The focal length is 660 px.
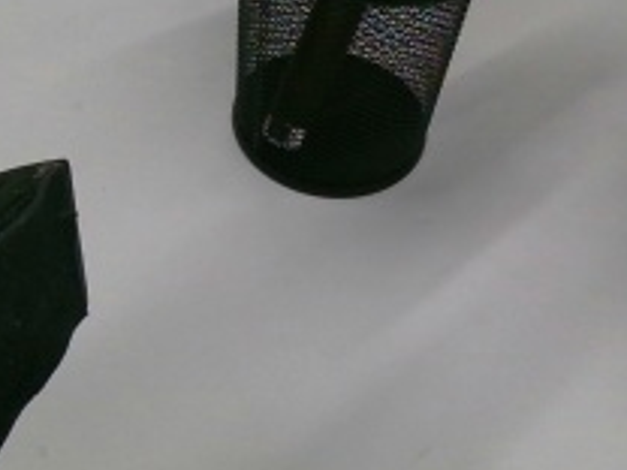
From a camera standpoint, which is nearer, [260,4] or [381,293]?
[260,4]

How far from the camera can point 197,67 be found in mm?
296

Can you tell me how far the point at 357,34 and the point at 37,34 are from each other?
0.175 m

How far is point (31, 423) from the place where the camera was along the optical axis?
0.203 m

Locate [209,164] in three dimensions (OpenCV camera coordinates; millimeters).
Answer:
(-41, -29, 265)

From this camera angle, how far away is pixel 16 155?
0.848 ft

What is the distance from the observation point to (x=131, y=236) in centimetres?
24.2

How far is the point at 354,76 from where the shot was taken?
0.694ft

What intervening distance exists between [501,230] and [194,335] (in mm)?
126

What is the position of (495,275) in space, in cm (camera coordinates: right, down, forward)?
(7.0, 1.5, 24.8)

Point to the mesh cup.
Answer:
(363, 25)

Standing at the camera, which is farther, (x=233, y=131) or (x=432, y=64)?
(x=233, y=131)

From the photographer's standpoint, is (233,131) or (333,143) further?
(233,131)

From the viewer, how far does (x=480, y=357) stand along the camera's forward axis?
22.8 centimetres

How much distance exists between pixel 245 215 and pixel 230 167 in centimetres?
2.5

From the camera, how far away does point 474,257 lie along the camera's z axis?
25.2 centimetres

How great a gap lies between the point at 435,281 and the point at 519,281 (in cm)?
3.4

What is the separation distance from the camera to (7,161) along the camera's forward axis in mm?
257
